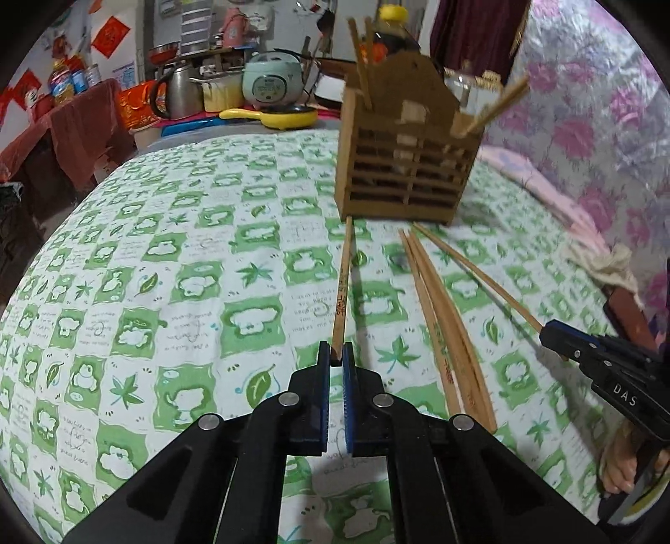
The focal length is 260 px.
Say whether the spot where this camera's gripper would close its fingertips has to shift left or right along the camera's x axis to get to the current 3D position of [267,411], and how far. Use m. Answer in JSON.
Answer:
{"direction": "left", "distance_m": 0.020}

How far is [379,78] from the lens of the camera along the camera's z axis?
20.4 centimetres

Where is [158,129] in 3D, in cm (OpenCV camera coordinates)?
(-66.4, -58.2, 65.6)

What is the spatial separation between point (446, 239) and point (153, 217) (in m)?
0.342

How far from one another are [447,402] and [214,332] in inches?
6.34

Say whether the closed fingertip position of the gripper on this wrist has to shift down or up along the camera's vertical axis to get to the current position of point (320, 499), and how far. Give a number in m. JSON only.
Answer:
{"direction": "down", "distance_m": 0.075}

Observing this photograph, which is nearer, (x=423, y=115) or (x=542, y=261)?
(x=423, y=115)

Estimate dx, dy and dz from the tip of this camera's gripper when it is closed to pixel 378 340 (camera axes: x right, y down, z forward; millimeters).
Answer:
(29, 3, 42)

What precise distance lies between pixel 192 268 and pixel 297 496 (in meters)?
0.187

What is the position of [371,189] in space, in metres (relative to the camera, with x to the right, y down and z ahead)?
(0.035, -0.097, 0.245)

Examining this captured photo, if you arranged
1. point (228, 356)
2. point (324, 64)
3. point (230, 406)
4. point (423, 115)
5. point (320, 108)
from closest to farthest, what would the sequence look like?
point (230, 406) < point (228, 356) < point (423, 115) < point (324, 64) < point (320, 108)

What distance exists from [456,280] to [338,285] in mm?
117

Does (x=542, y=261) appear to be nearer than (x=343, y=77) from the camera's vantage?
Yes

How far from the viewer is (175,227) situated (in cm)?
23.2

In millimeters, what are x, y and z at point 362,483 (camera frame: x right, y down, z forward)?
(14, 105, 107)

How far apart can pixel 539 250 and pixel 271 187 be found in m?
0.386

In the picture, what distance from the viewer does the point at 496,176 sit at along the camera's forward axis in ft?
1.573

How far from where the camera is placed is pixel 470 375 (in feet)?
0.518

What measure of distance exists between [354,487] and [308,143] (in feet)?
1.684

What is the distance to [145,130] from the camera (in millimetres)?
1171

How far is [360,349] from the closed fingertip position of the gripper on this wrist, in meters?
0.040

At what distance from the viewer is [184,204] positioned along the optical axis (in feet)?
0.864

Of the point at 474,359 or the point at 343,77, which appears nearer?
the point at 474,359

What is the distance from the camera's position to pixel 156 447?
98mm

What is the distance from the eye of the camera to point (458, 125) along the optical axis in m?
0.235

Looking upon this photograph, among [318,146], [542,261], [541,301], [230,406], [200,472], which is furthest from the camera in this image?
[318,146]

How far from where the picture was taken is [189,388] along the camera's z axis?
128mm
